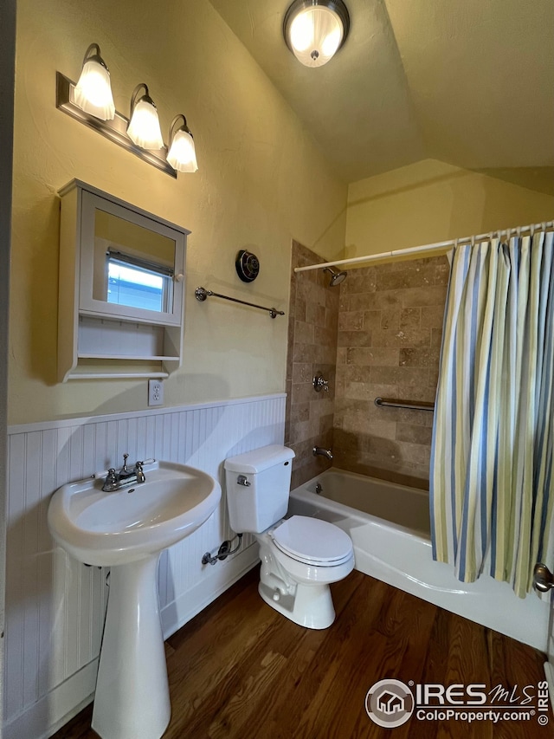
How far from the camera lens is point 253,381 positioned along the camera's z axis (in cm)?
180

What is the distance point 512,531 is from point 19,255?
224 cm

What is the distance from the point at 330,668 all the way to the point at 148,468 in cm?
116

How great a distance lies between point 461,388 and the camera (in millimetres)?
1492

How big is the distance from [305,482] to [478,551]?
45.0 inches

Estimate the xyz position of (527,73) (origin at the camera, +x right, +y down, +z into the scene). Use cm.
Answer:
(111, -131, 132)

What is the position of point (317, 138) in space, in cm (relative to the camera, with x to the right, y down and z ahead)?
(29, -168, 217)

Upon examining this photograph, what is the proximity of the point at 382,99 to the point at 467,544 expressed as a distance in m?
2.49

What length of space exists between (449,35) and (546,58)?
41 cm

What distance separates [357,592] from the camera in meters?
1.71

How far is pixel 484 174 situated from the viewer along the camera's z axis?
2143 mm

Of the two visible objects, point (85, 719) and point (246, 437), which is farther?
point (246, 437)

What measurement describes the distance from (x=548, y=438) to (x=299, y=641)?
4.76ft

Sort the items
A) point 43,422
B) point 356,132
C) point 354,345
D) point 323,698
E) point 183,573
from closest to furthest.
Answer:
point 43,422 < point 323,698 < point 183,573 < point 356,132 < point 354,345

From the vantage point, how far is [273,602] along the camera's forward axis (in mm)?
1585

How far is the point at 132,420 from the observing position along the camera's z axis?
1.21 meters

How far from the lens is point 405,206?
8.02 feet

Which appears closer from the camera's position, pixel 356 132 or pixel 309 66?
pixel 309 66

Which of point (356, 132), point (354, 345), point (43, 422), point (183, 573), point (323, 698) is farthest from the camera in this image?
point (354, 345)

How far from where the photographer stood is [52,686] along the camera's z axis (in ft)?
3.38

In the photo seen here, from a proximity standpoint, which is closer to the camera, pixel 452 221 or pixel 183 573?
pixel 183 573

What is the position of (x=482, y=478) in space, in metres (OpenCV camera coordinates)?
(0.98, 0.52, 1.42)

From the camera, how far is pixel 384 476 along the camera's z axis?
247 cm
